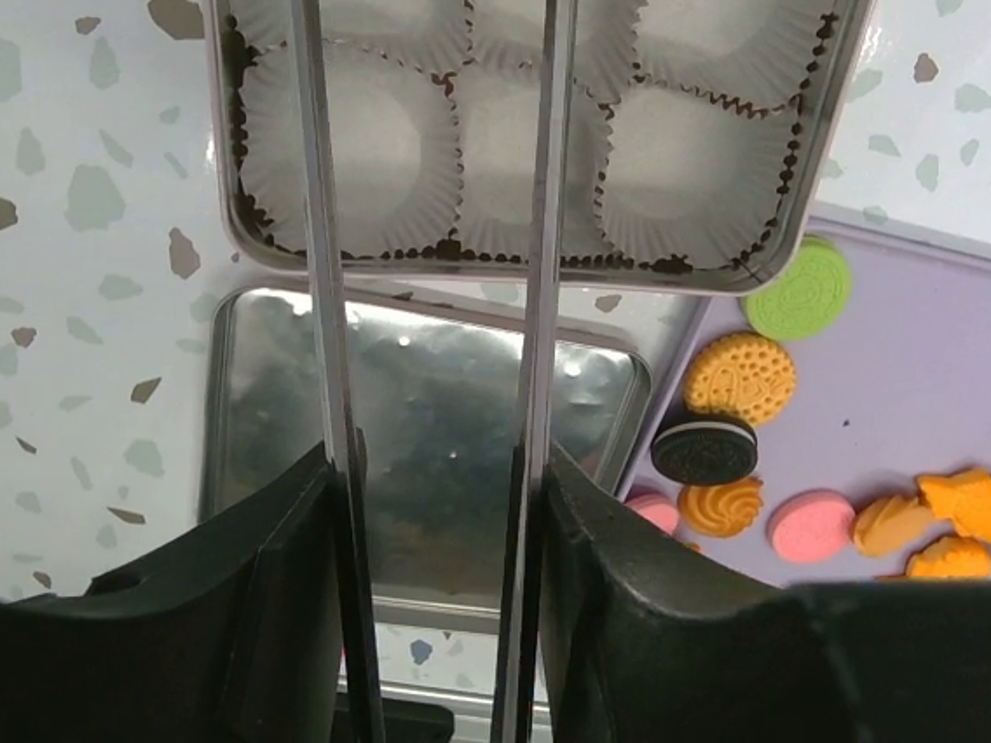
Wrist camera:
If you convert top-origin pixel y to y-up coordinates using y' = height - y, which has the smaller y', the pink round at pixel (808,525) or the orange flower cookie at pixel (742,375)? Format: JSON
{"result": "the pink round"}
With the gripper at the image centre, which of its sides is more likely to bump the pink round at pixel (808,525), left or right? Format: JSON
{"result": "right"}
